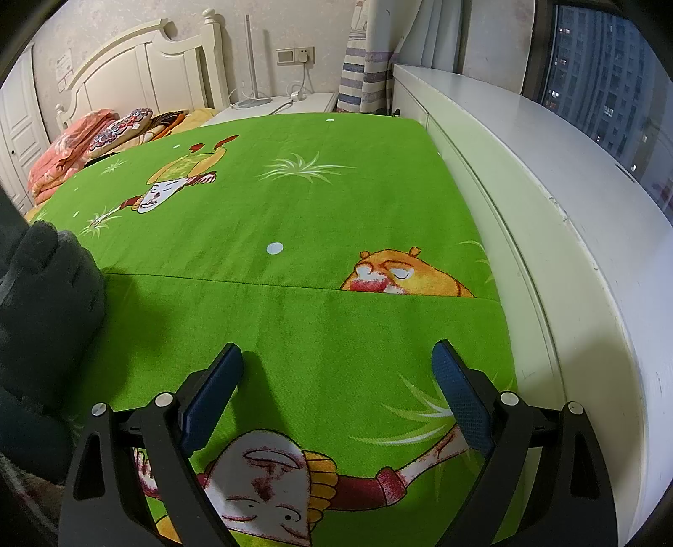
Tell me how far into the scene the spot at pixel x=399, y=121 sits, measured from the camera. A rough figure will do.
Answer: Roughly 31 cm.
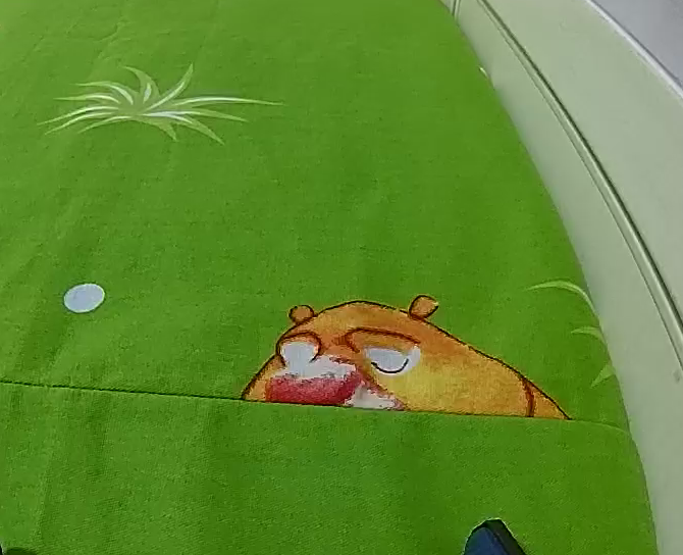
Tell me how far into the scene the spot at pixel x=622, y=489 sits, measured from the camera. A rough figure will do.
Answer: Roughly 13 cm.
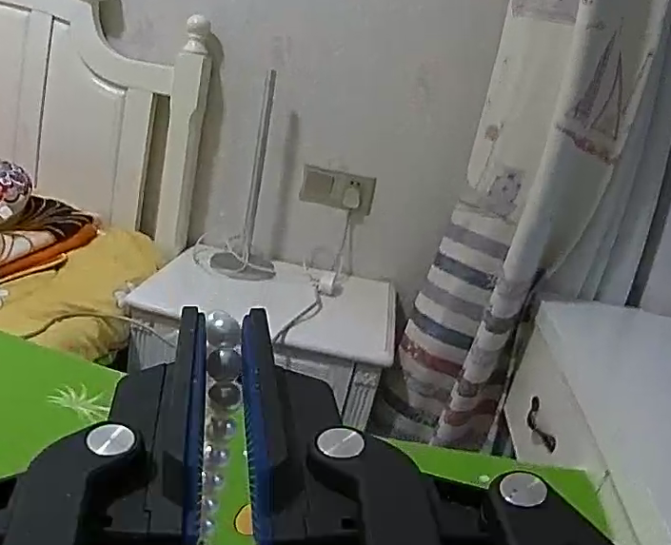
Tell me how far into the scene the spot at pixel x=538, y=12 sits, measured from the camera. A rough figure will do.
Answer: Roughly 97 cm.
